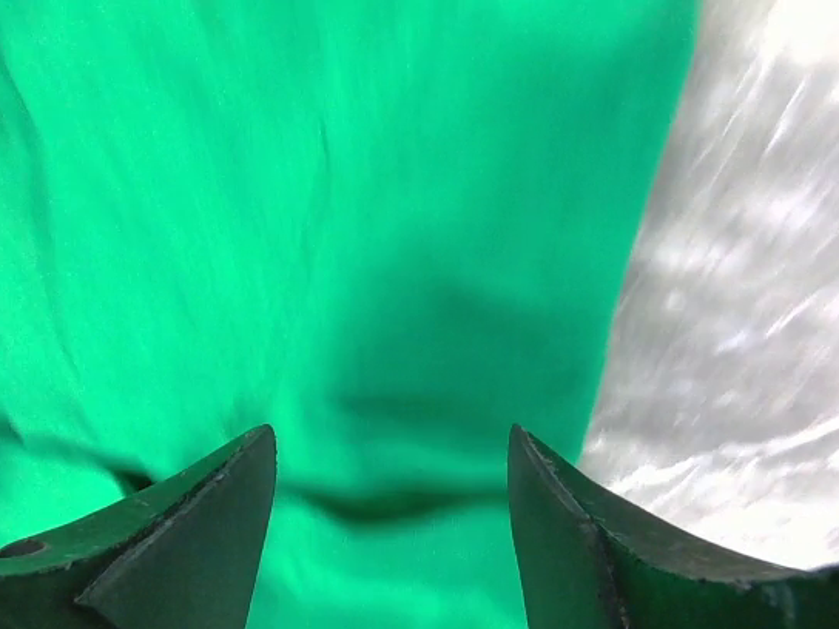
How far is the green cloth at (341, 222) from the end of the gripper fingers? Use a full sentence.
The green cloth at (341, 222) is located 6.0cm from the end effector's fingertips.

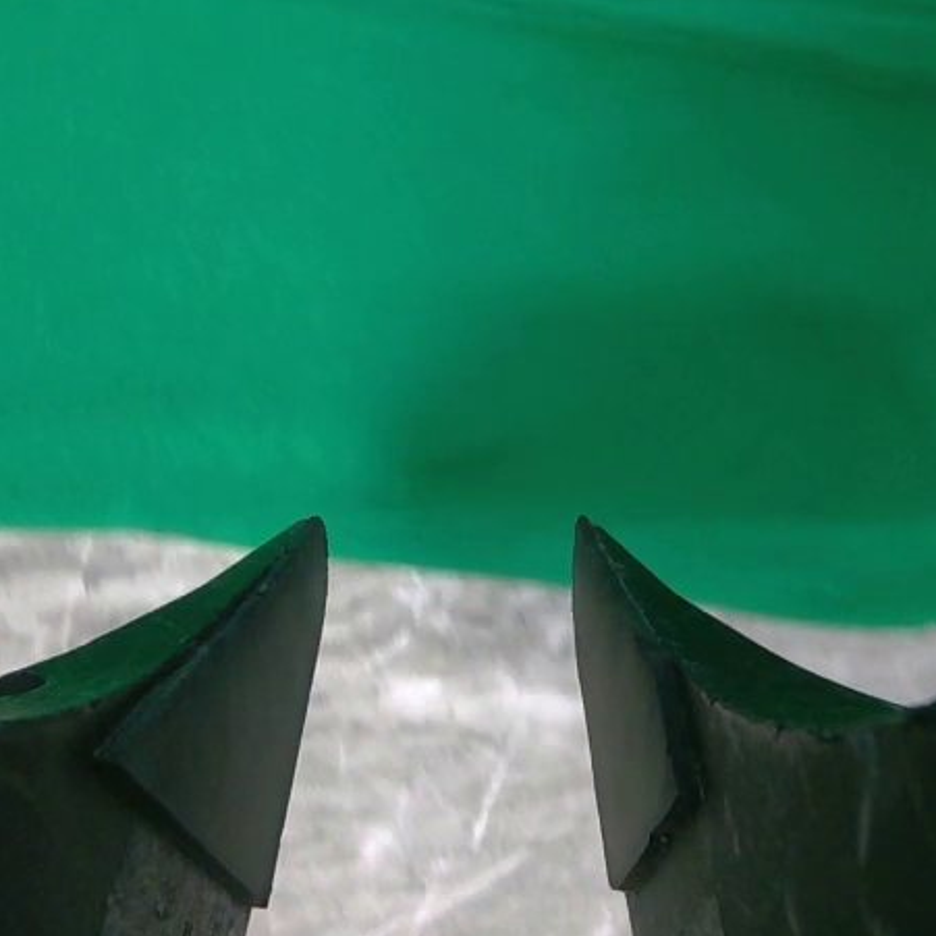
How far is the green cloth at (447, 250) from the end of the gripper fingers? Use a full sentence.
The green cloth at (447, 250) is located 5.7cm from the end effector's fingertips.

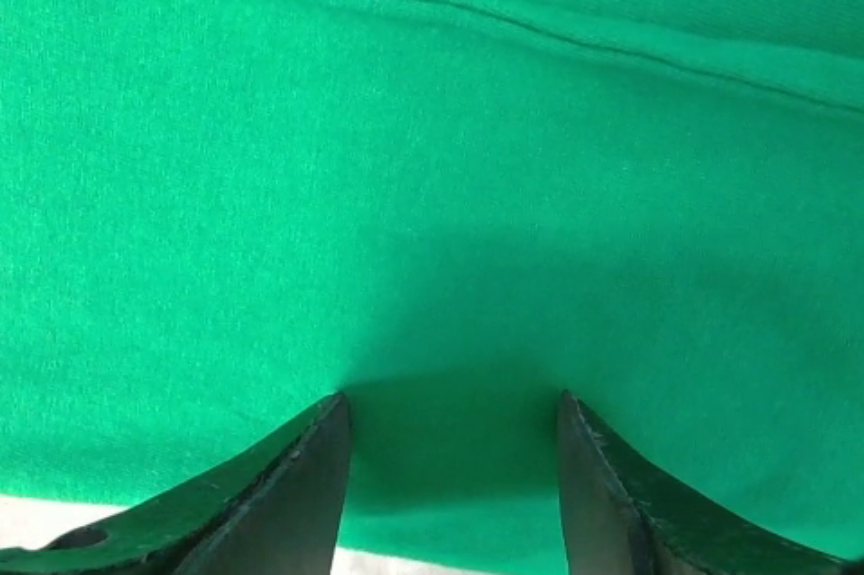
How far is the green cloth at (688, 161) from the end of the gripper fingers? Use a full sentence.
The green cloth at (688, 161) is located 6.9cm from the end effector's fingertips.

